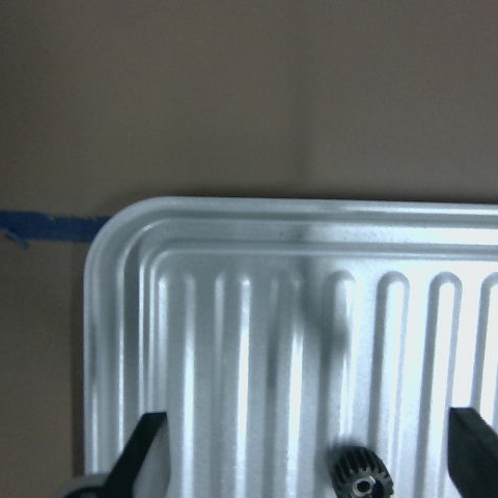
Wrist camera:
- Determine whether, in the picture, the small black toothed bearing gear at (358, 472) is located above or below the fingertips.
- In the picture, the small black toothed bearing gear at (358, 472) is below the fingertips.
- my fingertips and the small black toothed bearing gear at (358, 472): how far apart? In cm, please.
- 4 centimetres away.
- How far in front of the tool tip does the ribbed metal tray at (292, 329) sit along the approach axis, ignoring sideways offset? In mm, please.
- Close to 26 millimetres.
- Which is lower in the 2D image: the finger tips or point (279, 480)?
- In the 2D image, point (279, 480) appears lower than the finger tips.
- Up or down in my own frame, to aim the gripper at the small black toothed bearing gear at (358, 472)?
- Move the gripper down.
